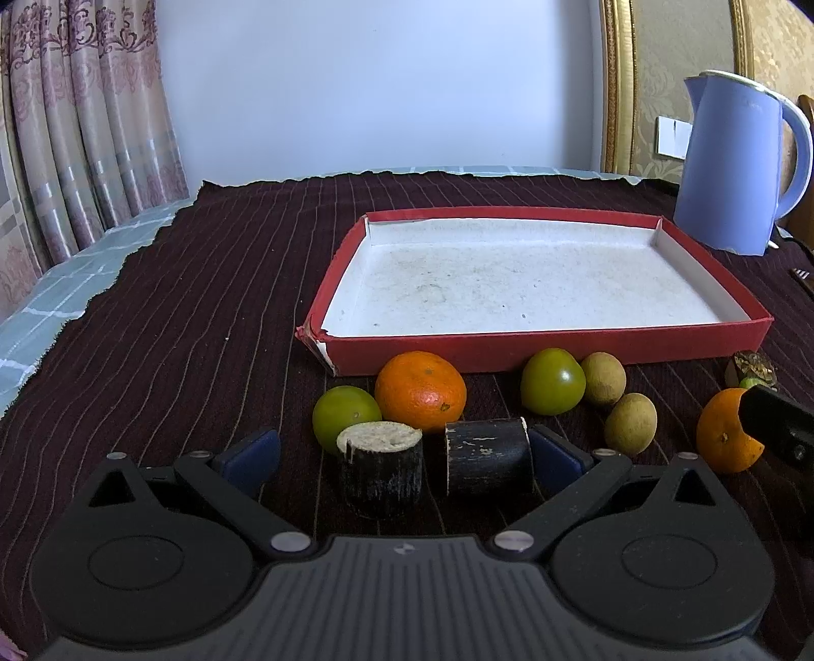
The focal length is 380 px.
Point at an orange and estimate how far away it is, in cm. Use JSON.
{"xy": [419, 391], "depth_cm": 17.0}
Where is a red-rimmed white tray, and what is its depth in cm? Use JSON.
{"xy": [482, 288], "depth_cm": 28.6}
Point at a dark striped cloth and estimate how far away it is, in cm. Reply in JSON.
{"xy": [187, 356], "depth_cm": 24.3}
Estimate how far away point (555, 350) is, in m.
0.180
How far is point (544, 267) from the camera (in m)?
0.305
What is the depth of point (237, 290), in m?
0.316
